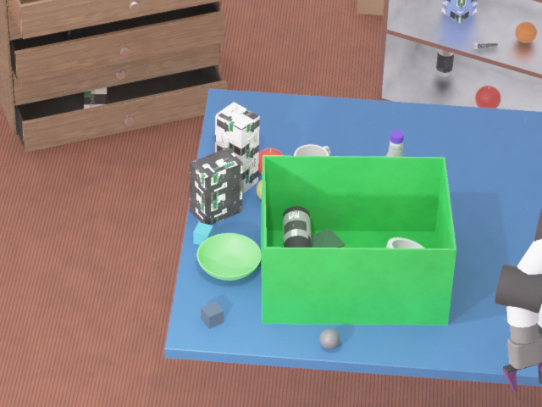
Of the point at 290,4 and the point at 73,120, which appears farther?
the point at 290,4

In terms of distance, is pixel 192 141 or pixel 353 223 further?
pixel 192 141

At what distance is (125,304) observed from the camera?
17.291 ft

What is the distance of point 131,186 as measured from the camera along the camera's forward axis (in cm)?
563.1

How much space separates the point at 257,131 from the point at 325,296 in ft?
1.600

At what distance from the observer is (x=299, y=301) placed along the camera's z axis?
4.216m

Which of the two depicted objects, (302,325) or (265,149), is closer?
(302,325)

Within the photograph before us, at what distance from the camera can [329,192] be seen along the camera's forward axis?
4.407 metres

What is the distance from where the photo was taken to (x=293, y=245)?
4.318 m

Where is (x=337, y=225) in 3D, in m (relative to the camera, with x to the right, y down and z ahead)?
(0.150, 0.051, 4.473)

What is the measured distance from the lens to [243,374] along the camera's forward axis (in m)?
5.090

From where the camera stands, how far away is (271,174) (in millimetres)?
4368

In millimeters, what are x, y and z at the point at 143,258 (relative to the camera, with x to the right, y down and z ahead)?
(-348, 149, 5408)

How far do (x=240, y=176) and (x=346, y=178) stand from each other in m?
0.248

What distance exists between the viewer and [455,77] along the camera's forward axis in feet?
19.744

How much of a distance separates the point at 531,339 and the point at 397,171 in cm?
61.5

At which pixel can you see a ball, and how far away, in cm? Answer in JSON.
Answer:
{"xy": [329, 338], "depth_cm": 417.8}

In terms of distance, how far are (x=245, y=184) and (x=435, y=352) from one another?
65.2cm
